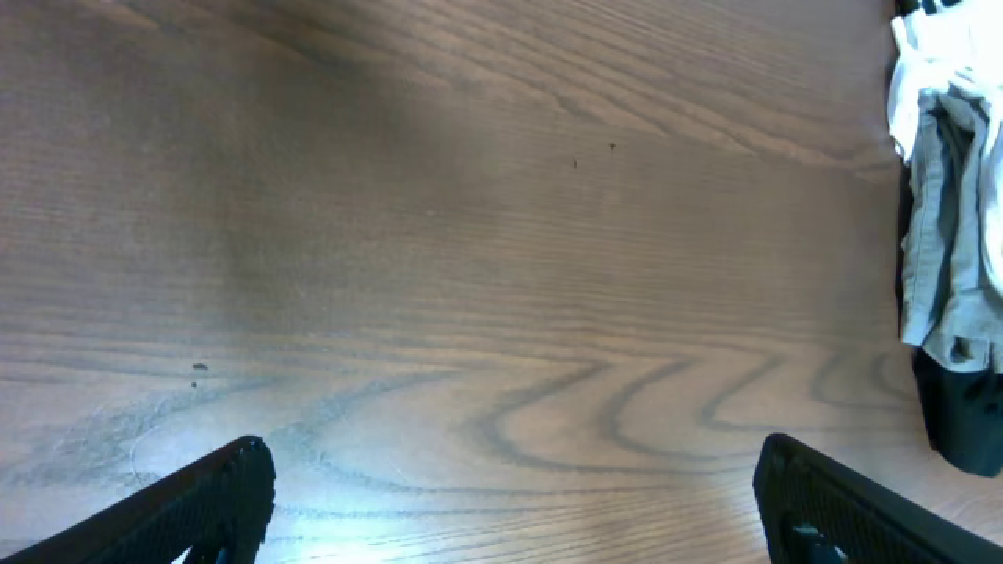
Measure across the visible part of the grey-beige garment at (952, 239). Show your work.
Real span: about 28.2 cm
Endpoints: (952, 91), (952, 368)
Apparent span = 368 - 91 = 277 px
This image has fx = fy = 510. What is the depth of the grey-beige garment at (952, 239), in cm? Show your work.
Distance from the camera = focal length * real span / apparent span = 510 * 28.2 / 277 = 51.9 cm
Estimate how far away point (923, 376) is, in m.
0.532
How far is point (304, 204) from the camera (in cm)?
28.6
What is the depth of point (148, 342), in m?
0.251
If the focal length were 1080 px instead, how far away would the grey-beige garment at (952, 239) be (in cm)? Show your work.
Distance from the camera = focal length * real span / apparent span = 1080 * 28.2 / 277 = 109.9 cm
